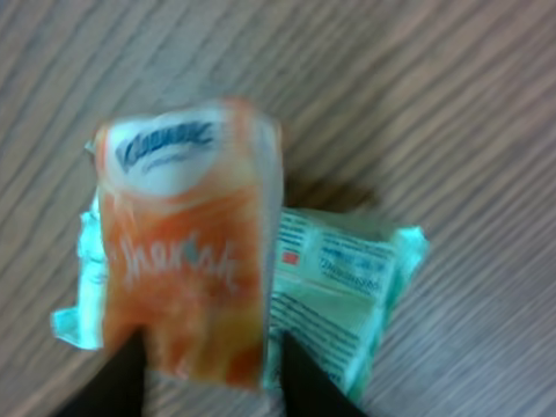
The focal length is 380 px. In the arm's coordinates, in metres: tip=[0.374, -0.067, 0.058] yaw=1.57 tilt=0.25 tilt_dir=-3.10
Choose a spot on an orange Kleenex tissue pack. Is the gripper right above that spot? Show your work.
Orange Kleenex tissue pack: pixel (188, 161)
Spot straight below the gripper: (221, 344)
Error right in the image ≈ -0.008 m
Error up in the image ≈ 0.046 m
Image right, in the arm's axes = (cos(yaw), sin(yaw)) = (cos(1.57), sin(1.57)) = (0.001, 1.000)
Image up, in the arm's axes = (-sin(yaw), cos(yaw)) = (-1.000, 0.001)
Move = error right · image right + error up · image up = -0.008 · (0.001, 1.000) + 0.046 · (-1.000, 0.001) = (-0.046, -0.008) m
Target = tip + move = (0.374, -0.067) + (-0.046, -0.008) = (0.328, -0.075) m
Length of the move = √((-0.046)² + (-0.008)²) = 0.047 m
Lined up (within 0.02 m)? 0.047 ≥ 0.02, so no
